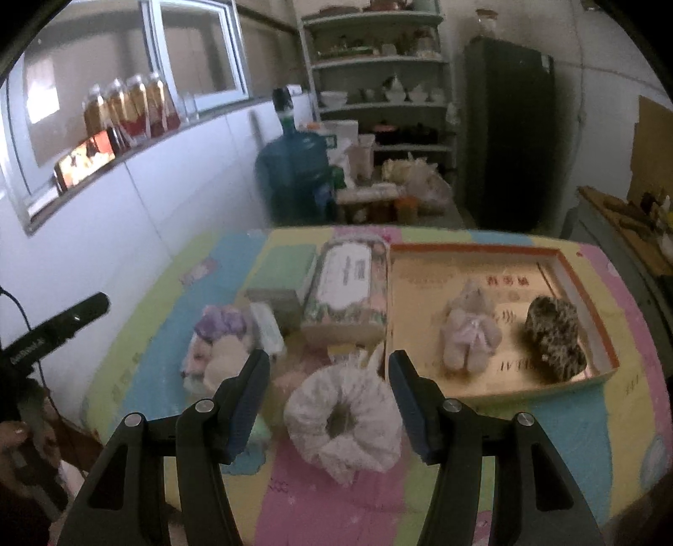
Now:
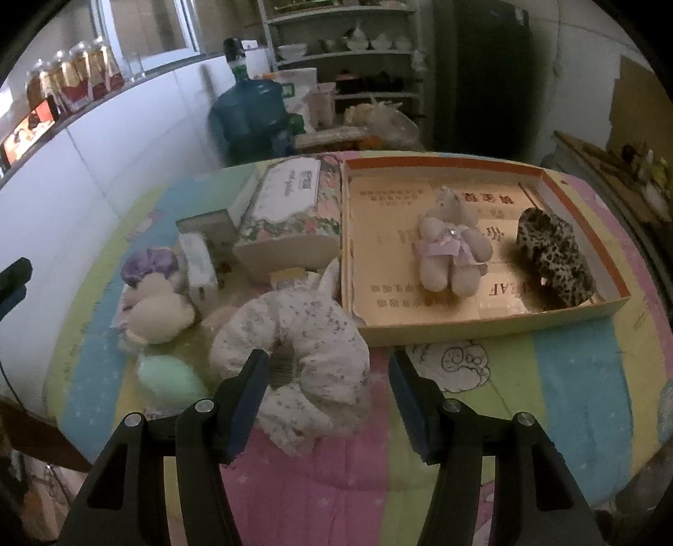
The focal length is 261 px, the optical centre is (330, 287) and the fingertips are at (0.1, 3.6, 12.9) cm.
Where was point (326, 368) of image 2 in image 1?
[373, 425]
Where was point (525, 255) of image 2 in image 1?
[530, 337]
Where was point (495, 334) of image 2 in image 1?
[498, 402]
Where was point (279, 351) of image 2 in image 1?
[337, 410]
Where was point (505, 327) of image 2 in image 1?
[507, 398]
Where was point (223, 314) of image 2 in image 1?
[294, 379]
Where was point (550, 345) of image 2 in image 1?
[544, 411]
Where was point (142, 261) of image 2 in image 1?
[218, 322]
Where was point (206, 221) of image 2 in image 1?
[276, 296]
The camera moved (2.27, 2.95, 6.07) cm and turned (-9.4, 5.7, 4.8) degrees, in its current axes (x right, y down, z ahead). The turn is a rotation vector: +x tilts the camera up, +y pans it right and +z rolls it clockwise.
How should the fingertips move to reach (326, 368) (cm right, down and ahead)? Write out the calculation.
Match in image 1: (373, 425)
Lens distortion: too large to triangulate
Depth ≈ 12.6 cm
Right of the camera = (x - centre x) × depth / focal length = (326 - 330) × 12.6 / 261 = -0.2 cm
Down from the camera = (y - centre y) × depth / focal length = (368 - 287) × 12.6 / 261 = 3.9 cm
Offset = (right, down, depth) - fingertips = (-0.2, 3.9, 12.6) - (0.1, 3.6, 12.9) = (-0.3, 0.3, -0.3) cm
Between the fingers? yes
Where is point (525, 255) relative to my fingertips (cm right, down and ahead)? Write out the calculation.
Match in image 1: (530, 337)
Lens distortion: too large to triangulate
Depth ≈ 19.3 cm
Right of the camera ≈ 18.3 cm
Down from the camera ≈ -3.0 cm
Offset = (right, down, depth) - fingertips = (18.3, -3.0, 19.3) - (0.1, 3.6, 12.9) = (18.2, -6.6, 6.4) cm
Between the fingers? no
